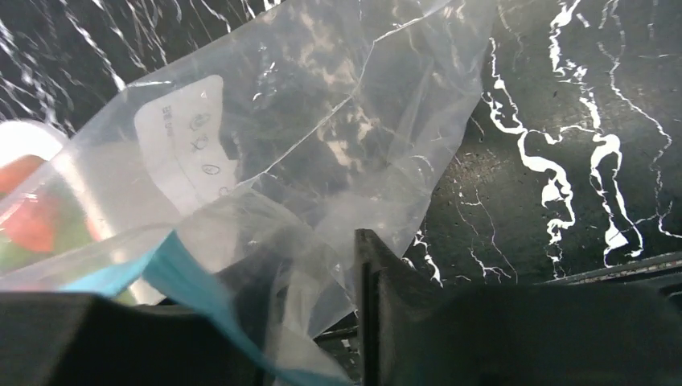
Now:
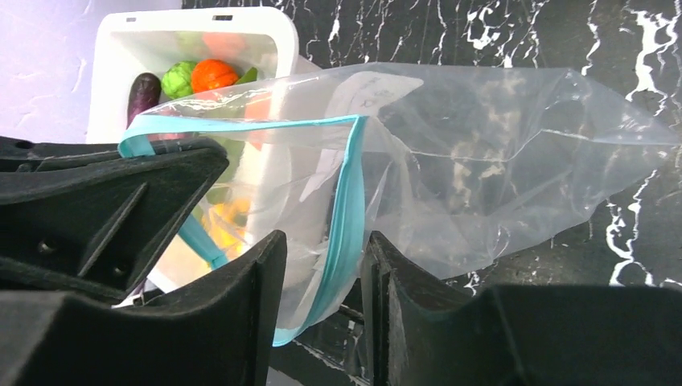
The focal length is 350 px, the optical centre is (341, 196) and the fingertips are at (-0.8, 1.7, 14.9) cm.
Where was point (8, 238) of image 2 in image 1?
out of view
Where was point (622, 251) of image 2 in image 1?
[514, 128]
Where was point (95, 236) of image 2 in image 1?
out of view
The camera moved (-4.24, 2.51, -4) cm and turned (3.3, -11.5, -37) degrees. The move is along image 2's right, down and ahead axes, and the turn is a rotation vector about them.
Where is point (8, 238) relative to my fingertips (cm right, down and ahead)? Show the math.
Same point in image 1: out of view, so can't triangulate
Depth by eye ~ 13.6 cm
Right of the camera ~ -13.1 cm
Down from the camera ~ 1.6 cm
From the fingertips = (right, down, depth) - fingertips = (-13.1, 1.6, 13.6) - (-0.8, 1.7, 14.9) = (-12.3, -0.1, -1.3) cm
Is that point where the fingertips would close? no
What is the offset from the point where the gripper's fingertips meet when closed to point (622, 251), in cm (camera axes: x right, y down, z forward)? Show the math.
Same point in image 1: (514, 128)
Lens distortion: small
With the camera's turn undone = (514, 128) rotated by (-3.3, 11.5, 37) degrees = (609, 297)
Parallax in y = 297 - 251 = 46 px
Pixels from centre = 297 - 196 = 101 px
Depth = (focal length * move down - pixels from centre * move ahead) / parallax = (350 * 2.51 - 101 * (-4)) / 46 = (878.5 - (-404)) / 46 = 1282.5 / 46 = 27.9 cm
Right of the camera ~ 22.8 cm
Down from the camera ~ 4.4 cm
From the fingertips = (right, down, depth) - fingertips = (22.8, 4.4, 27.9) - (-0.8, 1.7, 14.9) = (23.6, 2.7, 13.0) cm
Is that point where the fingertips would close? no
